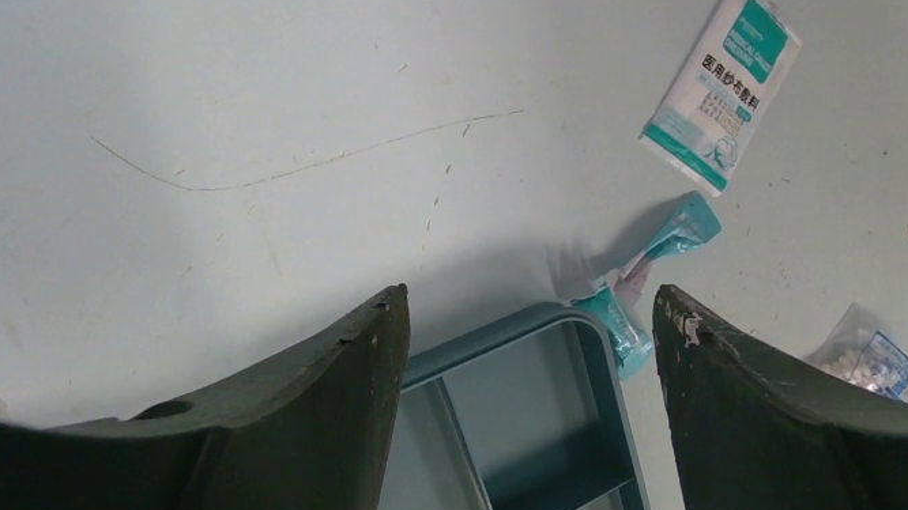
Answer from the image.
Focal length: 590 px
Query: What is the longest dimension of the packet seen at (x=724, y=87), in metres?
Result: 0.101 metres
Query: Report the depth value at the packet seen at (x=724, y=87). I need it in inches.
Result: 12.1 inches
